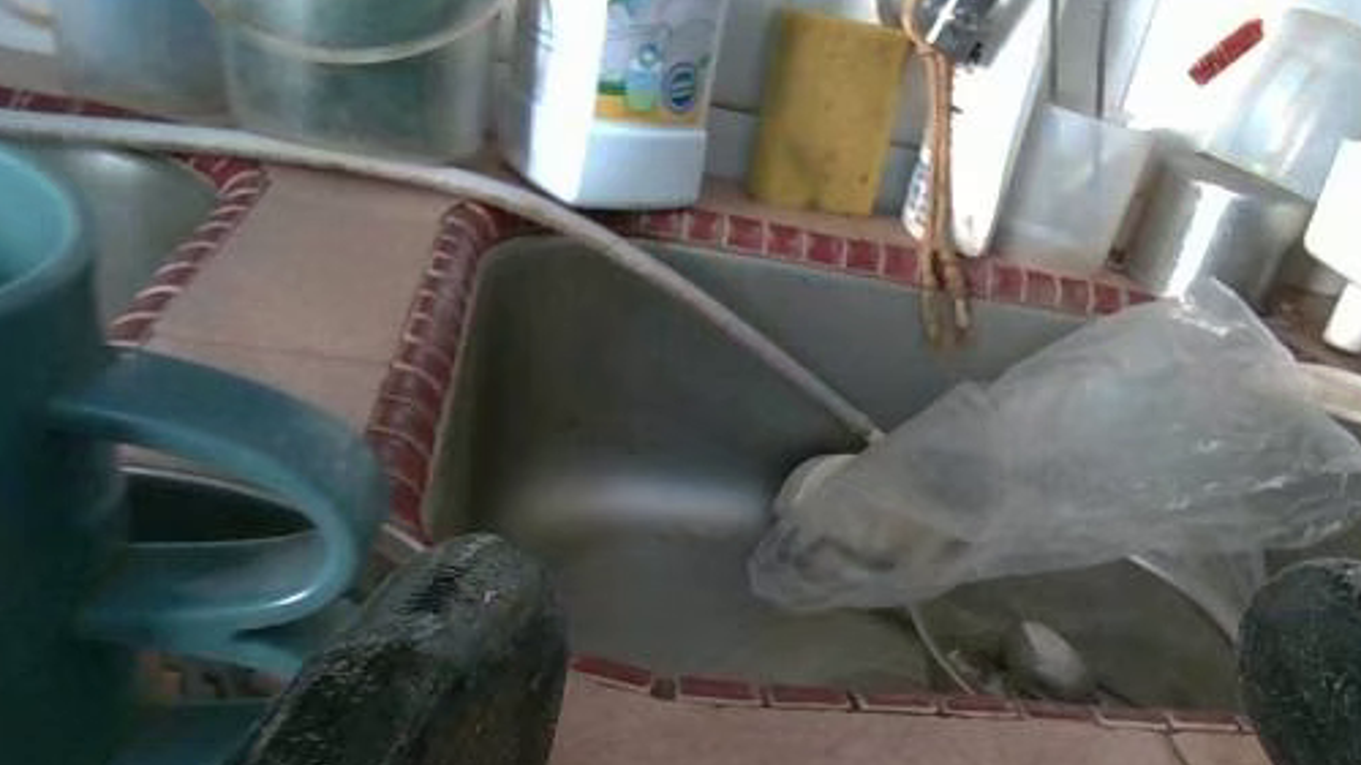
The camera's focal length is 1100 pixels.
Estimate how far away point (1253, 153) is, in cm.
55.8
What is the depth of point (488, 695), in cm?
8.0
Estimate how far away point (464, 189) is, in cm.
44.3
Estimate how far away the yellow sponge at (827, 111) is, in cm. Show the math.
Physical size ≈ 8.9 cm
Opposite edges: (808, 208), (845, 21)
Size in the image = √((845 - 808)² + (208 - 21)²) = 191 px
Depth = focal length × physical size / size in the image = 1100 × 8.9 / 191 = 51.3 cm
